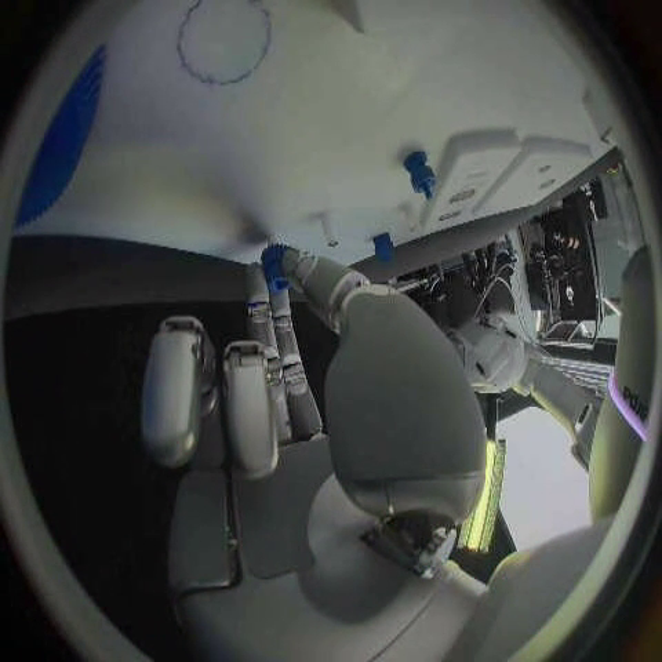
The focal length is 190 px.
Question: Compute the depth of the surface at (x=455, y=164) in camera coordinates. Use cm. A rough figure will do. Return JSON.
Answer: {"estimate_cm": 8}

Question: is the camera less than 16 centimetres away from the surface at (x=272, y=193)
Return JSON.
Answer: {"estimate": true}

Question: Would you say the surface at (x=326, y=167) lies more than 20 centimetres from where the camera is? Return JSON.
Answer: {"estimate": false}

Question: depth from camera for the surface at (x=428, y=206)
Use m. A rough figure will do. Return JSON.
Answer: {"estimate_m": 0.14}

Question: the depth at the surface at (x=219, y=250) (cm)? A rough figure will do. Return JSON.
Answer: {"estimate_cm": 11}

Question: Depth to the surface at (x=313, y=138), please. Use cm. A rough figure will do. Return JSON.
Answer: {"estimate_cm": 6}

